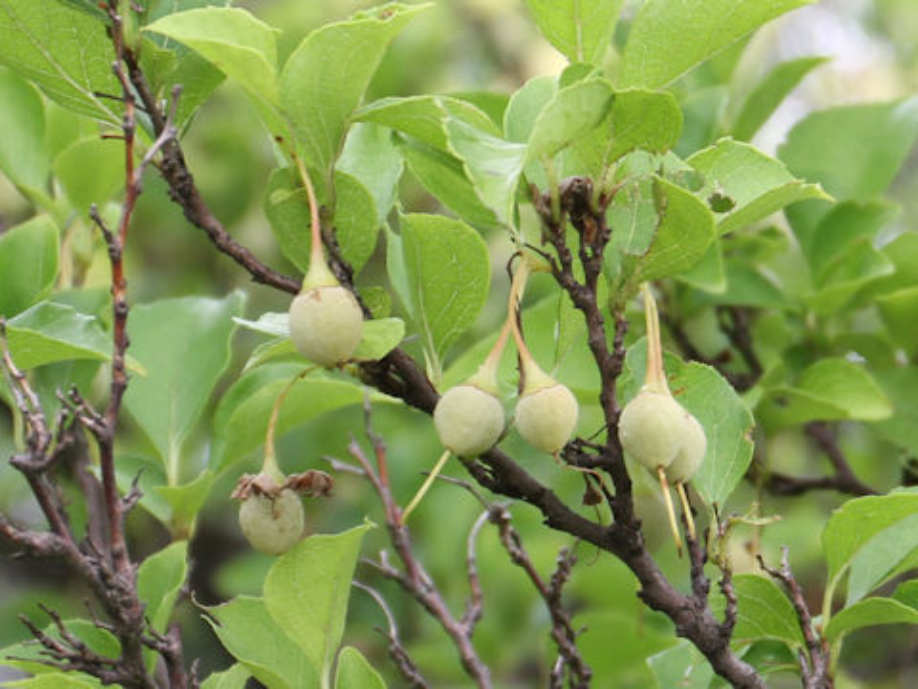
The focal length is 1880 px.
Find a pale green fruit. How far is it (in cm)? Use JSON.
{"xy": [326, 324], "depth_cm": 28.6}
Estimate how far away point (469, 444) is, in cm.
29.0
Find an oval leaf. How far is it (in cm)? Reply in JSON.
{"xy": [314, 592], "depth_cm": 32.0}
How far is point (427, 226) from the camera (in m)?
0.320
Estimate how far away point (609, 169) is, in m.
0.301
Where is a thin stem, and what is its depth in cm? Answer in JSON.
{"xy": [312, 219], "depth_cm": 29.9}
